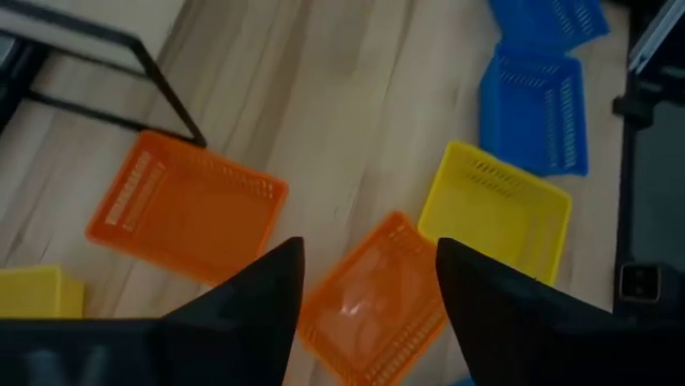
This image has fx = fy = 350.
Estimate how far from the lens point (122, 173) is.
0.321 m
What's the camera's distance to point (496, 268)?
0.082 m
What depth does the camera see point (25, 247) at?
0.344 m
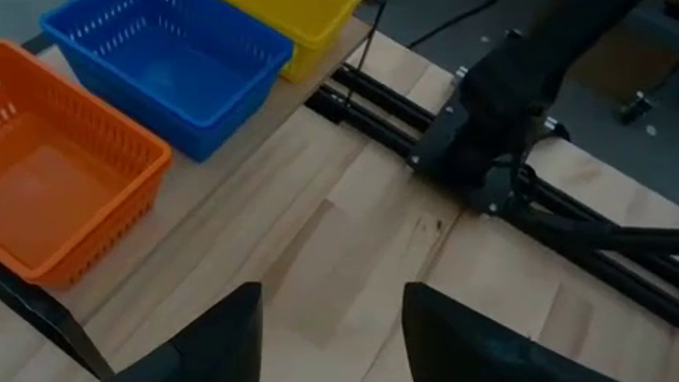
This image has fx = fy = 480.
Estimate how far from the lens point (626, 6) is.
0.435 m
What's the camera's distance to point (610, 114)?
2.269 m
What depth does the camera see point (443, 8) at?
2.291 m
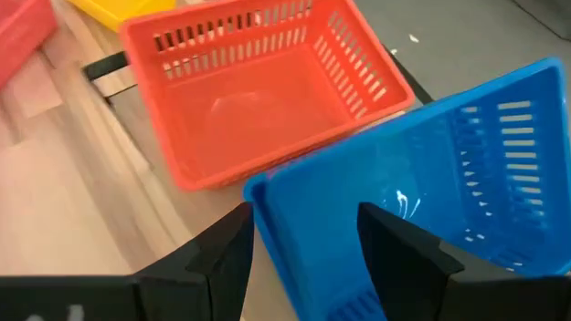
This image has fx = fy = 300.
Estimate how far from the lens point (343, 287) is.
0.199 m
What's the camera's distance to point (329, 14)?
0.232 m
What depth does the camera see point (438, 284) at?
0.062 m
